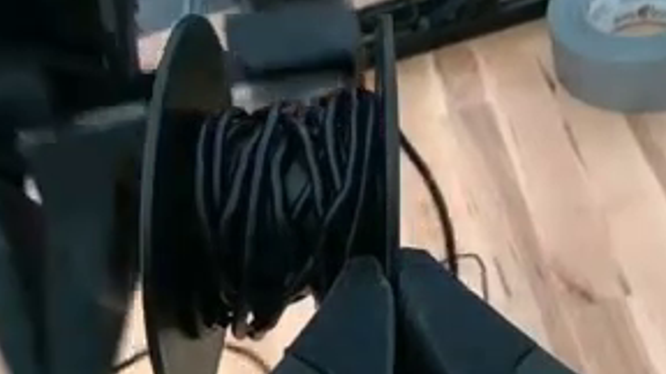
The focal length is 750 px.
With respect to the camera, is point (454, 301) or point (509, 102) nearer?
point (454, 301)

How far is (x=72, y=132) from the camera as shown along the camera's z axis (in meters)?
0.178

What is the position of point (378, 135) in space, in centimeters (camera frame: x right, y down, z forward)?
(0.8, -0.9, 12.8)

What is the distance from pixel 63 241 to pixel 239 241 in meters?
0.073

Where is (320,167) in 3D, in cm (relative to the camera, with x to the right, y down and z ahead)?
(-0.2, -0.3, 12.9)

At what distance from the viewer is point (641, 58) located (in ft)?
1.710

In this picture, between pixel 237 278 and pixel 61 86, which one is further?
pixel 61 86

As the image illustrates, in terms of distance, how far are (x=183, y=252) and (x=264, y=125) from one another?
1.05 inches

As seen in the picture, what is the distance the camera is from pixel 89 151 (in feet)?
0.587

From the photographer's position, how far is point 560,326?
46.2 centimetres

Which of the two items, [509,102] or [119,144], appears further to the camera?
[509,102]

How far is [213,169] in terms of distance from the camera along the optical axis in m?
0.131

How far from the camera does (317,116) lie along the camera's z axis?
135 mm

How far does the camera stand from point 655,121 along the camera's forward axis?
1.784ft

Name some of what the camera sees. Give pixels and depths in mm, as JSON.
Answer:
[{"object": "small spool", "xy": [271, 208], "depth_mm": 128}]

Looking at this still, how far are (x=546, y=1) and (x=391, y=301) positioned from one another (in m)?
0.614

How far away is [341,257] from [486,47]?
565 mm

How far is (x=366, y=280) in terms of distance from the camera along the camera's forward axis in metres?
0.093
